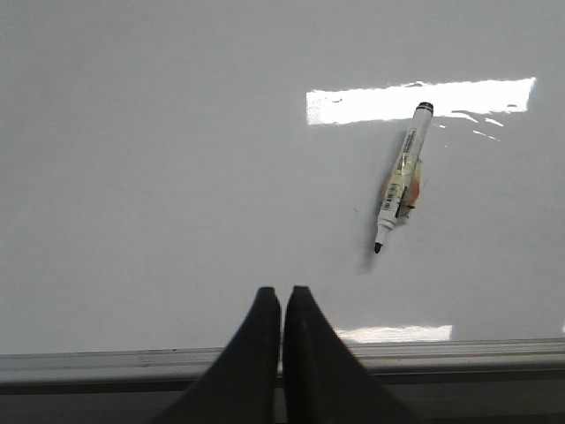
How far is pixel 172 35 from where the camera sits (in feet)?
1.368

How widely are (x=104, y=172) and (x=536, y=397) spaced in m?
0.391

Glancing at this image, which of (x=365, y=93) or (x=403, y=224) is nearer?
(x=403, y=224)

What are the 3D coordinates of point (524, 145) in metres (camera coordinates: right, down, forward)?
(0.213, -0.043, 0.387)

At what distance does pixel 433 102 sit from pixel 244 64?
0.177 meters

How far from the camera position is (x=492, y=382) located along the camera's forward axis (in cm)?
32.4

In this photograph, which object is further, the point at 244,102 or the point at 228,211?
the point at 244,102

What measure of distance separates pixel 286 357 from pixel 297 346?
0.016 m

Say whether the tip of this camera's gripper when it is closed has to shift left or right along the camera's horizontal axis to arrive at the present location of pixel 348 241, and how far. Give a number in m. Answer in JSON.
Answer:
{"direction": "right", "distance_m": 0.053}

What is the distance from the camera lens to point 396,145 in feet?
1.259

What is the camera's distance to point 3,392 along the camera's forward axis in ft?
0.997

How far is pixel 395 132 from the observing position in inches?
15.30

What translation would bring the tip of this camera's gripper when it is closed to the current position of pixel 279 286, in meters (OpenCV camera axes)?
(-0.002, 0.038, 0.220)

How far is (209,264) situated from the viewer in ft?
1.117

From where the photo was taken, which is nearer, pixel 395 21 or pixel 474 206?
pixel 474 206

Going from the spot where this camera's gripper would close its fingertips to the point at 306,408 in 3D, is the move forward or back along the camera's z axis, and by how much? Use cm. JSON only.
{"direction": "back", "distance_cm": 4.9}

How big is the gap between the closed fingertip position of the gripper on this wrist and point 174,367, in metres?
0.227

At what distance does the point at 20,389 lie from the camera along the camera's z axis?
0.304m

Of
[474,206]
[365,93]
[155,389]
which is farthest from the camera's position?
[365,93]

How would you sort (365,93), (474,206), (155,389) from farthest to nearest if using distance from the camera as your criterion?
(365,93) > (474,206) > (155,389)

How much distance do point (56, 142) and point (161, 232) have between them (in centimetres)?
12.5

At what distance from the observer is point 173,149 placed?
37.5cm

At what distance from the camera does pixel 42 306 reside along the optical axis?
12.81 inches

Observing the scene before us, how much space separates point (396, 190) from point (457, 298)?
94 mm

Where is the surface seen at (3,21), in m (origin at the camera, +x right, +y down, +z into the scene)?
(-0.265, -0.164, 0.417)

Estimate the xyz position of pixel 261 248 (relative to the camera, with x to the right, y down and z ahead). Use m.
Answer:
(-0.017, 0.043, 0.347)

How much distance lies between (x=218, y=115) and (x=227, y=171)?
0.056m
